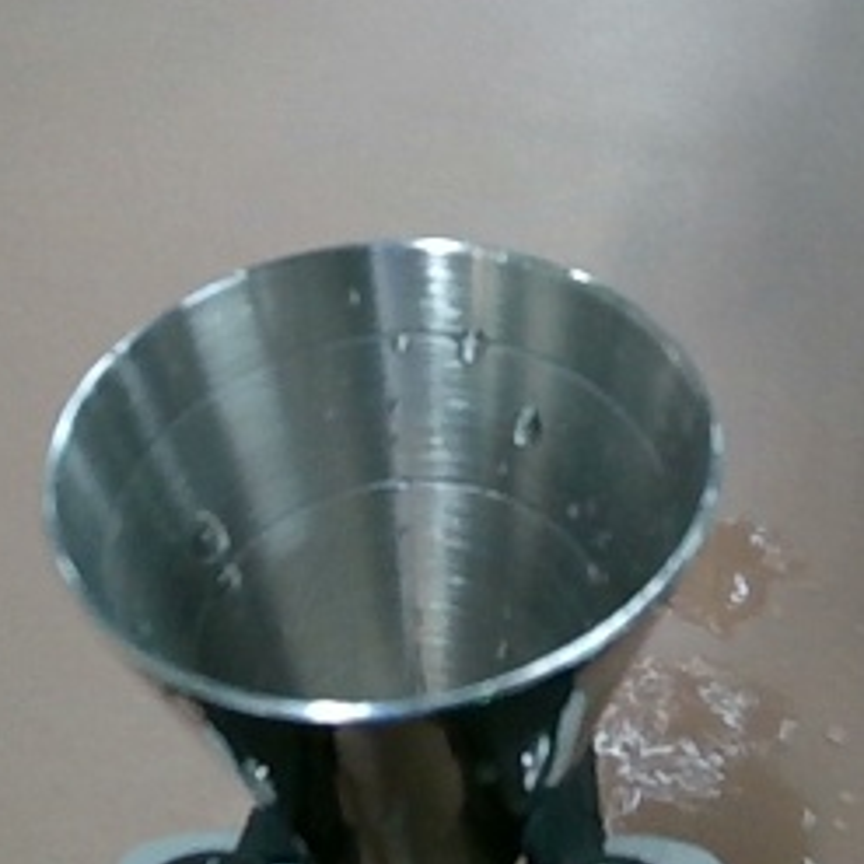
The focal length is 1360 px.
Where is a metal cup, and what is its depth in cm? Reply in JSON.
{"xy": [379, 498], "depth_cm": 12.9}
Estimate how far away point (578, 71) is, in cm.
46.4
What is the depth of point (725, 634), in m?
0.257
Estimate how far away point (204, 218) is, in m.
0.364
